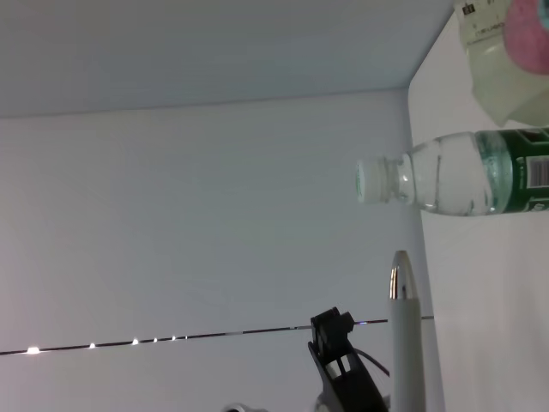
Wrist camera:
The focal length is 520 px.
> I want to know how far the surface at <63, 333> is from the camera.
Approximately 81.8 cm
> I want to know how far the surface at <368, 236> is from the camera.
Approximately 84.7 cm
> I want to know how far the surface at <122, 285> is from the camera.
Approximately 82.9 cm
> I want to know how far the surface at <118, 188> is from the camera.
Approximately 85.5 cm
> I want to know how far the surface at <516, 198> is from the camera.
Approximately 35.0 cm
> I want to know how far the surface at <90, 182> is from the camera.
Approximately 85.6 cm
